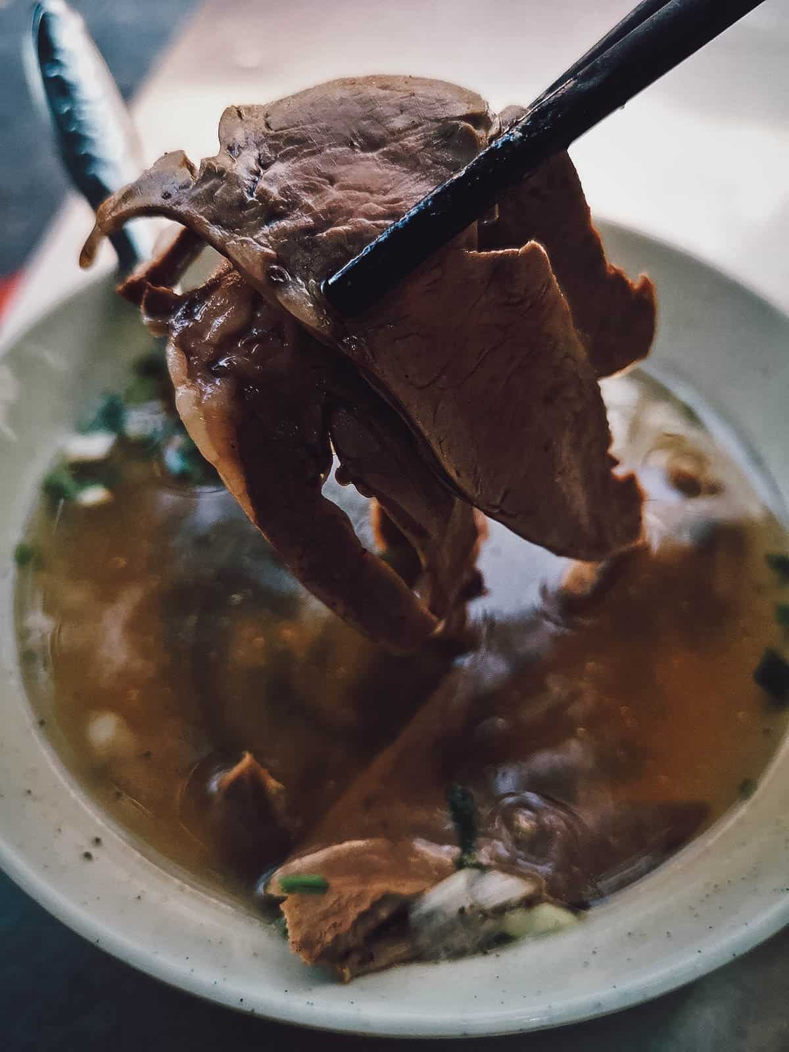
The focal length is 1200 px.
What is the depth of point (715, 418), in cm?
25.5
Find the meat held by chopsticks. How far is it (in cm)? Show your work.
Pixel: (411, 350)
Opposite edges: (256, 106), (576, 557)
Apparent span = sqrt((576 - 256)**2 + (557 - 106)**2) = 553 px
Actual span ~ 8.2 cm
Depth = focal length * actual span / apparent span = 1200 * 8.2 / 553 = 17.8 cm
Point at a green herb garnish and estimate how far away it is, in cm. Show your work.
Pixel: (463, 823)
Opposite edges: (457, 782), (468, 867)
Apparent span = sqrt((468 - 457)**2 + (867 - 782)**2) = 86 px
Actual span ~ 1.4 cm
Depth = focal length * actual span / apparent span = 1200 * 1.4 / 86 = 19.5 cm
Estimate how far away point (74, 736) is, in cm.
21.0
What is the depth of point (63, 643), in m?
0.22
